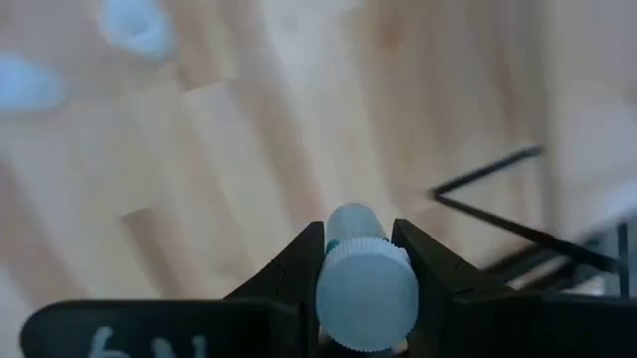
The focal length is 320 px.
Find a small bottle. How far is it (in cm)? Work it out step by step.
Pixel: (362, 278)
Endpoints: (321, 273), (418, 284)
Span in the image = sqrt((418 - 321)^2 + (284 - 273)^2) = 98 px
Real span ≈ 2.3 cm
Depth = focal length * real span / span in the image = 320 * 2.3 / 98 = 7.5 cm
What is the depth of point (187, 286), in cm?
29.8
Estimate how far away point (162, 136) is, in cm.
26.4
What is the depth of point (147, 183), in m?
0.27
